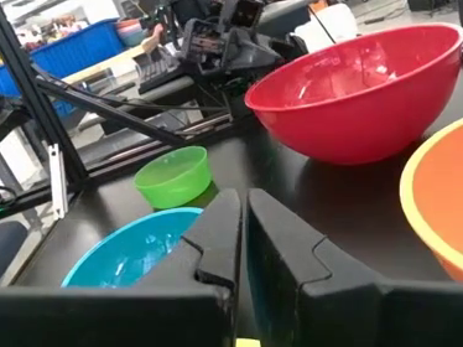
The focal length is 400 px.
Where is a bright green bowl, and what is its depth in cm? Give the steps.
Position in the image: (177, 186)
Opposite edges: (140, 192), (208, 165)
Size in pixels = sqrt((208 - 140)**2 + (192 - 165)**2) = 73 px
Real size ~ 10.8 cm
Depth = focal length * real size / size in pixels = 400 * 10.8 / 73 = 59.2 cm
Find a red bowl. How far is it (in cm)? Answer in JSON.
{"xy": [359, 118], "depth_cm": 39.2}
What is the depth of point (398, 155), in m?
0.48
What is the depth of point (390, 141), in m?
0.43
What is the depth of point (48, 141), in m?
0.80
